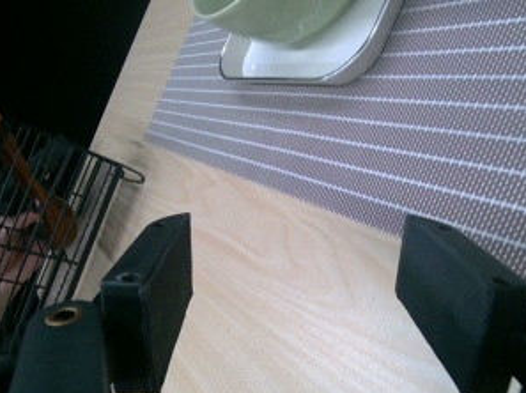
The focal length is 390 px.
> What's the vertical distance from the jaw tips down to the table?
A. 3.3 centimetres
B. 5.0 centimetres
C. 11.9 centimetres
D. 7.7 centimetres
D.
